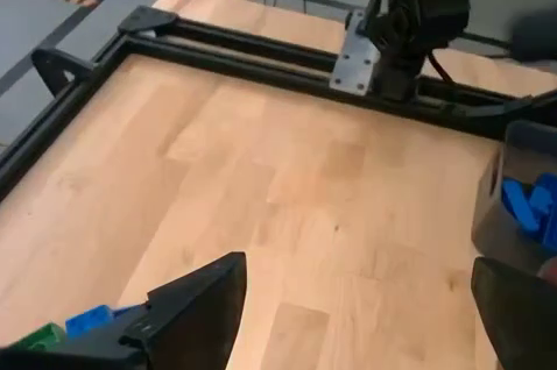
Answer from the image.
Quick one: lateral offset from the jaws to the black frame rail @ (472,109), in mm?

175 millimetres right.

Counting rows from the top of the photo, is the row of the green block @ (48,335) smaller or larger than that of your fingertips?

Larger.

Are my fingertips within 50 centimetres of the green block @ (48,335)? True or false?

True.

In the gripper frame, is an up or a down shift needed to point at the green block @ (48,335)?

Down.

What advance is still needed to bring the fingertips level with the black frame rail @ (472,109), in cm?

About 41.0 centimetres.

